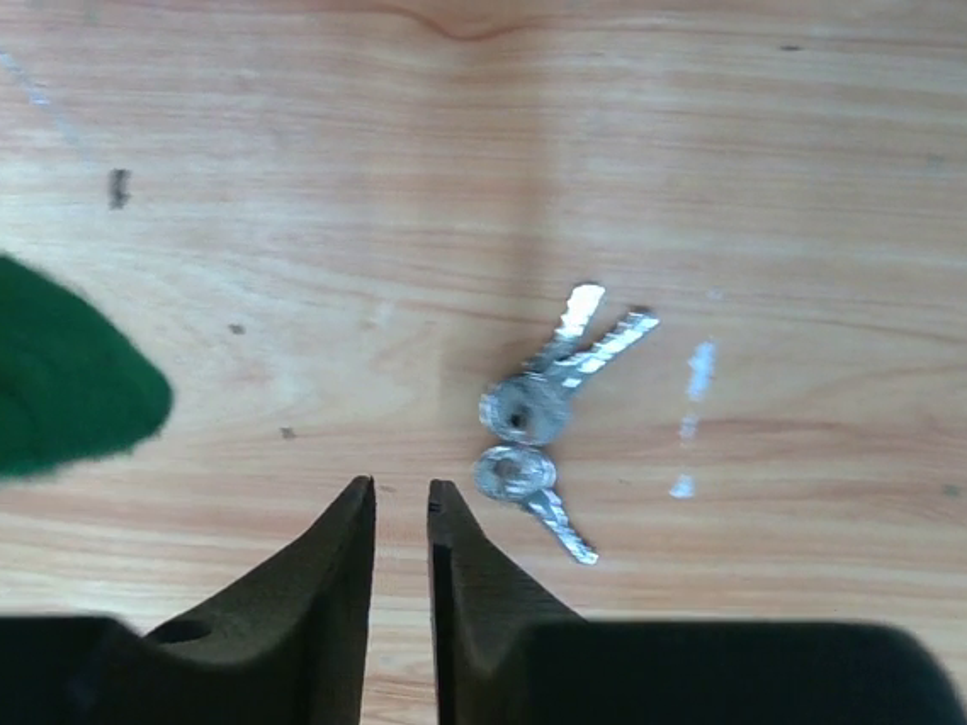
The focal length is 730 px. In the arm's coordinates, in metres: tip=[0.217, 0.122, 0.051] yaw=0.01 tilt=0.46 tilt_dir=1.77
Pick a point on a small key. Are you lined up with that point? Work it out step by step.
Small key: at (512, 467)
Spot straight below the gripper: (424, 420)
Offset right in the picture ≈ 0.023 m
Offset up in the picture ≈ -0.012 m
Picture right, in the arm's axes = (cos(yaw), sin(yaw)) = (cos(0.01), sin(0.01)) = (1.000, 0.010)
Picture up, in the arm's axes = (-sin(yaw), cos(yaw)) = (-0.010, 1.000)
Move = offset right * picture right + offset up * picture up = 0.023 * (1.000, 0.010) + (-0.012) * (-0.010, 1.000) = (0.023, -0.012) m
New position = tip + move = (0.217, 0.122) + (0.023, -0.012) = (0.240, 0.110) m
Distance to move = sqrt(0.023^2 + (-0.012)^2) = 0.026 m
Lined up (within 0.02 m)? 0.026 >= 0.02, so no
